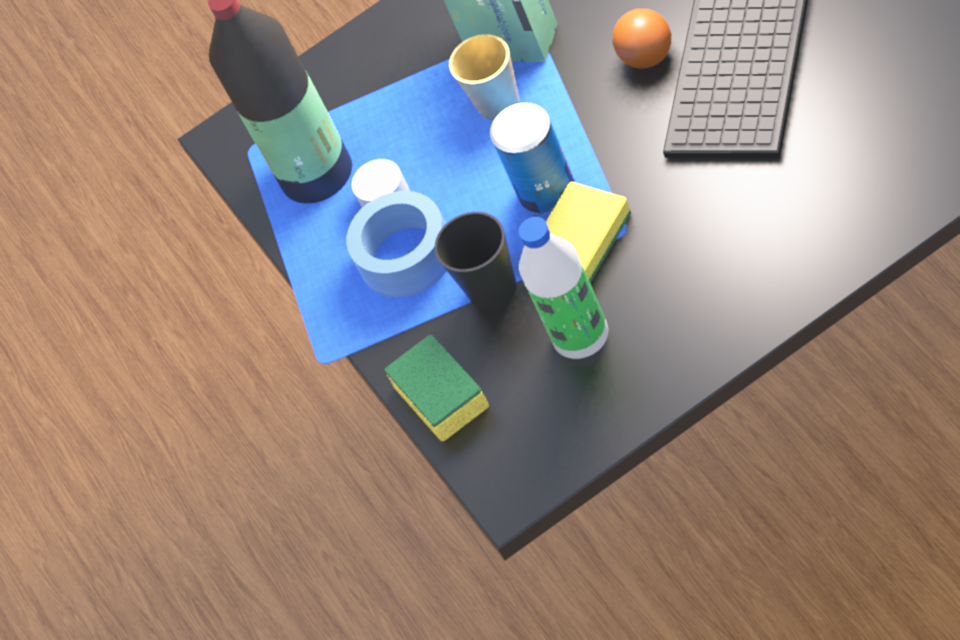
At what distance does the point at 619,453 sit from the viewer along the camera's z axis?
2.73m

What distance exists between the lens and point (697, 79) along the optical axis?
2950 mm

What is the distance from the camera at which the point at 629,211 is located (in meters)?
2.89

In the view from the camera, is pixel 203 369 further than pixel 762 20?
Yes

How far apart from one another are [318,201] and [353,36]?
243 mm

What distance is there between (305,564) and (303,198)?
2.583ft

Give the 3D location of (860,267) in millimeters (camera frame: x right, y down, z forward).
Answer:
(398, -55, 2772)

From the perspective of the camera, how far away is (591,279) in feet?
9.36

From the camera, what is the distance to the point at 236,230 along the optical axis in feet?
13.17

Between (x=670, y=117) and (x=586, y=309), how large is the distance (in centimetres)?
29.9

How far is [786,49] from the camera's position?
2.94m

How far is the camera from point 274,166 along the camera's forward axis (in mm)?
2981

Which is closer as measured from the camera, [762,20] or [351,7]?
[762,20]

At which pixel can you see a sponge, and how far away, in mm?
(436, 387), 2792 mm

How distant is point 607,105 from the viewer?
298.7 cm

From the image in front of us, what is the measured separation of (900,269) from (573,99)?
45.1 cm

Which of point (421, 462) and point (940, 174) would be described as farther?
point (421, 462)

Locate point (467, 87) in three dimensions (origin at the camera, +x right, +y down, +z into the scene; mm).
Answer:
(-14, -260, 2963)
